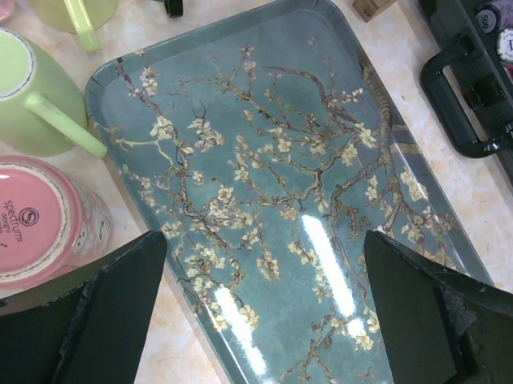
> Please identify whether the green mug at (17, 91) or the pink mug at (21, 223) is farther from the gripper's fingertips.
green mug
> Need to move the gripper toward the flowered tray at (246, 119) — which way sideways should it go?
left
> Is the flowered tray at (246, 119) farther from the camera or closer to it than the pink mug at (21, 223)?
farther
